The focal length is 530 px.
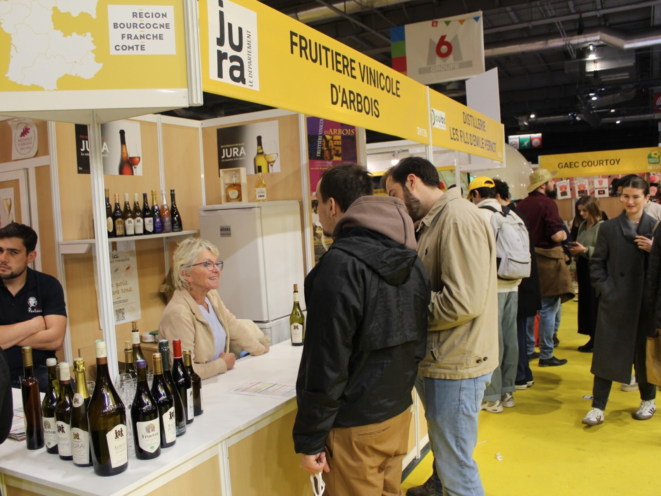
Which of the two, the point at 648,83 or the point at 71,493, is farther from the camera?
the point at 648,83

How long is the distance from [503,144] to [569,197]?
26.2 ft

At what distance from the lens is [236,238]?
3783 millimetres

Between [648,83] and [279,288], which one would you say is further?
[648,83]

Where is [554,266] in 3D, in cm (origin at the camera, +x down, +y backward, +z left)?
(18, -512, -215)

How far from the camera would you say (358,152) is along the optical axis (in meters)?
4.38

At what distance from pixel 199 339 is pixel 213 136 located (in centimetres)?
235

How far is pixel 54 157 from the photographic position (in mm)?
3441

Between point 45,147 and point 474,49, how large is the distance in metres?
4.91

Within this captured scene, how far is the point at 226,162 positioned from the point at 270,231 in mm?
876

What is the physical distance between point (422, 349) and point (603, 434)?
2463 millimetres

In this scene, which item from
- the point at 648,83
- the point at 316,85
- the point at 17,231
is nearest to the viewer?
the point at 316,85

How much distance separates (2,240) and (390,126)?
7.54 feet

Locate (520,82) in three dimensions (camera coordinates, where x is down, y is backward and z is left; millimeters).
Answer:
(-4563, -14706, -5246)

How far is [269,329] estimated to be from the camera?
3763 millimetres

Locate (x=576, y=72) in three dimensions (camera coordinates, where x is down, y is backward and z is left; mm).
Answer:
(-4422, -13443, -6175)

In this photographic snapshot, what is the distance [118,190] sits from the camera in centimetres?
389

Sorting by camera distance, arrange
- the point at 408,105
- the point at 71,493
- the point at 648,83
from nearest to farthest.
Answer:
the point at 71,493, the point at 408,105, the point at 648,83

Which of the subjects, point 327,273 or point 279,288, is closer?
point 327,273

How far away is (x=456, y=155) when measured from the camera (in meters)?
6.83

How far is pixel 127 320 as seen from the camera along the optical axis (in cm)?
388

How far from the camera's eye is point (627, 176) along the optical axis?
3582mm

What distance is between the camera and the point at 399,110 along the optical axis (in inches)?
132
